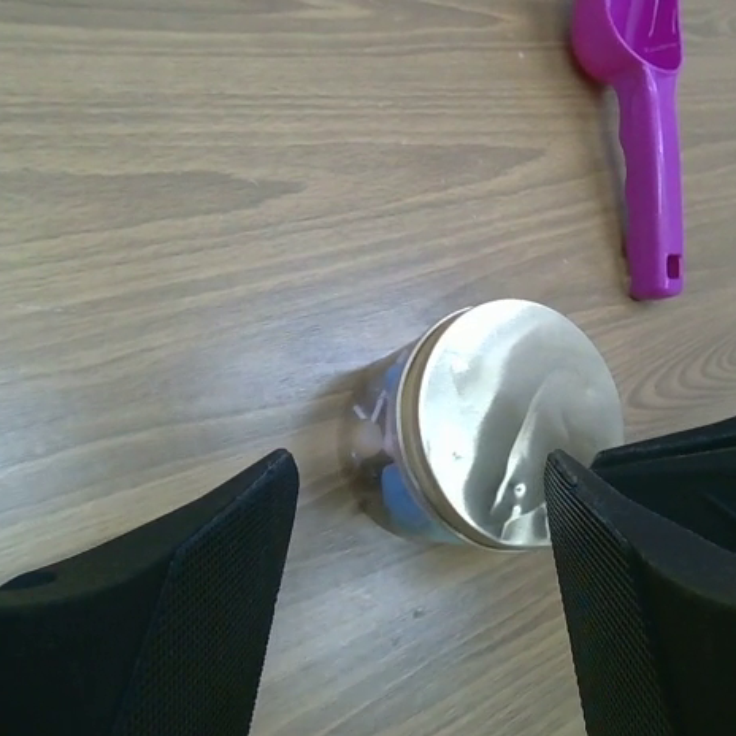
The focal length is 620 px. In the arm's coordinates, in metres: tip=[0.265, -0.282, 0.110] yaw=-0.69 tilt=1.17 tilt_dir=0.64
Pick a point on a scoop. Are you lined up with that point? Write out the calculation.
Scoop: at (627, 43)
Spot straight below the gripper: (301, 489)
Gap right in the image ≈ 0.149 m
Gap up in the image ≈ 0.232 m
Image right, in the arm's axes = (cos(yaw), sin(yaw)) = (cos(-0.69), sin(-0.69)) = (0.771, -0.637)
Image up, in the arm's axes = (-sin(yaw), cos(yaw)) = (0.637, 0.771)
Move = gap right · image right + gap up · image up = 0.149 · (0.771, -0.637) + 0.232 · (0.637, 0.771) = (0.263, 0.084) m
New position = tip + move = (0.265, -0.282) + (0.263, 0.084) = (0.528, -0.198) m
Distance to move = √(0.263² + 0.084²) = 0.276 m
Lined up (within 0.02 m)? 0.276 ≥ 0.02, so no
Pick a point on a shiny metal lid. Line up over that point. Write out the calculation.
Shiny metal lid: at (508, 384)
Spot straight below the gripper: (301, 489)
Gap right in the image ≈ 0.046 m
Gap up in the image ≈ 0.031 m
Image right, in the arm's axes = (cos(yaw), sin(yaw)) = (cos(-0.69), sin(-0.69)) = (0.771, -0.637)
Image up, in the arm's axes = (-sin(yaw), cos(yaw)) = (0.637, 0.771)
Move = gap right · image right + gap up · image up = 0.046 · (0.771, -0.637) + 0.031 · (0.637, 0.771) = (0.055, -0.005) m
New position = tip + move = (0.265, -0.282) + (0.055, -0.005) = (0.320, -0.287) m
Distance to move = √(0.055² + (-0.005)²) = 0.055 m
Lined up already (within 0.02 m)? 0.055 ≥ 0.02, so no
